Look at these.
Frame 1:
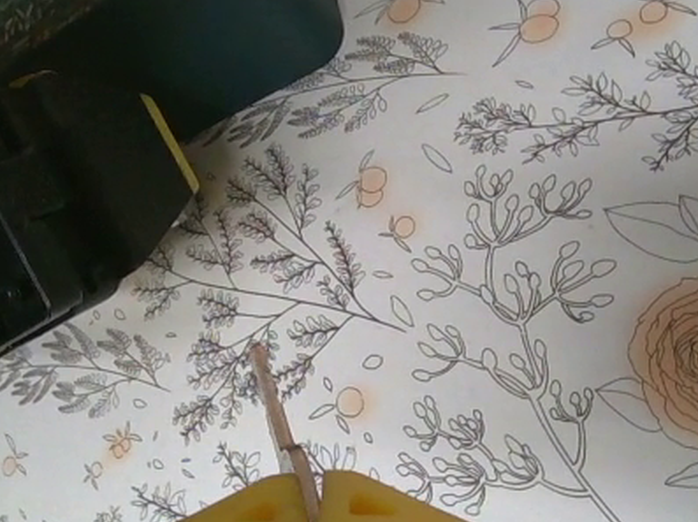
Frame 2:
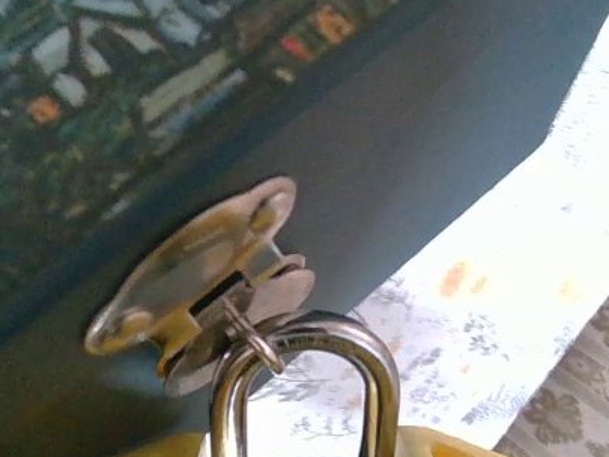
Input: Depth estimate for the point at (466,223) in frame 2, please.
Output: Roughly 38.4 cm.
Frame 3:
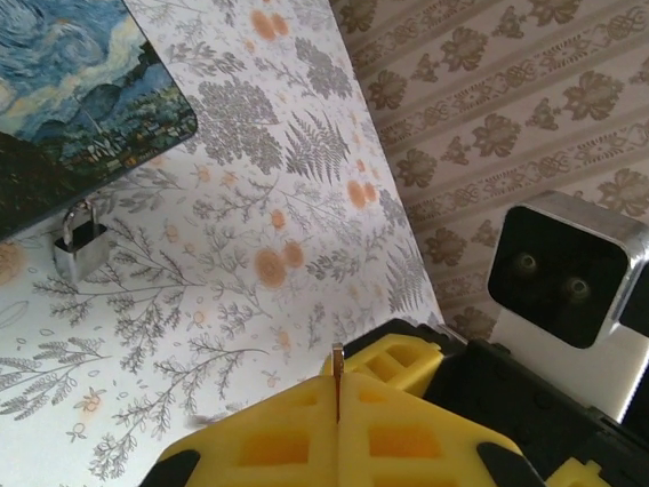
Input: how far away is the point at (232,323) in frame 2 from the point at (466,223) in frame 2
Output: Roughly 33.2 cm.
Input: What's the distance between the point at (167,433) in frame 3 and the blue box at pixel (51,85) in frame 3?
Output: Roughly 22.2 cm.
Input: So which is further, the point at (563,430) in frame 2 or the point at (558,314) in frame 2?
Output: The point at (563,430) in frame 2.
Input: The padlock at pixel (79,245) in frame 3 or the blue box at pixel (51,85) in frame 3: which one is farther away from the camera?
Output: The padlock.
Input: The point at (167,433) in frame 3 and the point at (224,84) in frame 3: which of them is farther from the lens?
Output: The point at (224,84) in frame 3.
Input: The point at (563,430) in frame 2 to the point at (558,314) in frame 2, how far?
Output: Roughly 19.9 cm.
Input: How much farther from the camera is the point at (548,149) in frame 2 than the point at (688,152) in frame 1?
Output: 22.9 cm.
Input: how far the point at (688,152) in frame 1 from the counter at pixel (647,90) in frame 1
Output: Roughly 2.1 cm.
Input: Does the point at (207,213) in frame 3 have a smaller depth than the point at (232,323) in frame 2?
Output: No.
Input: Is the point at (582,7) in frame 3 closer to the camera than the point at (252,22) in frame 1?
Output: No.
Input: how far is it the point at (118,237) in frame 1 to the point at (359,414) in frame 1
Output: Roughly 8.6 cm.
